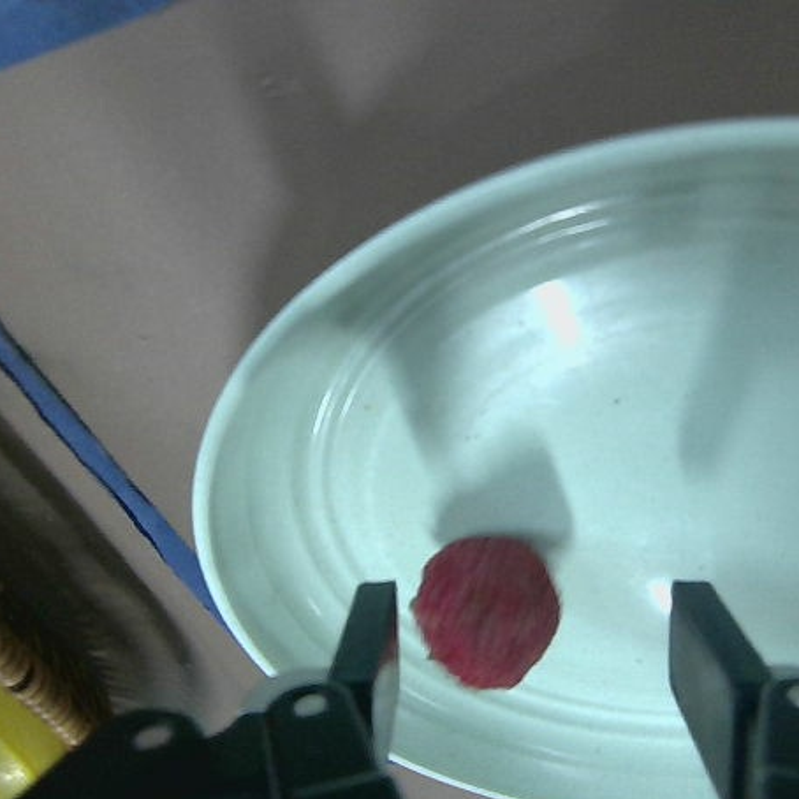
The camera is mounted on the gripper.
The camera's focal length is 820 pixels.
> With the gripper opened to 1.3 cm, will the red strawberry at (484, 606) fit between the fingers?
nope
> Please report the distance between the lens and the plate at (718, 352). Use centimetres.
about 13.9 cm
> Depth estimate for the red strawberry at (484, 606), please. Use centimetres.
about 17.3 cm
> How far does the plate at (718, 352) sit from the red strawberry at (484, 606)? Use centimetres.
about 7.3 cm
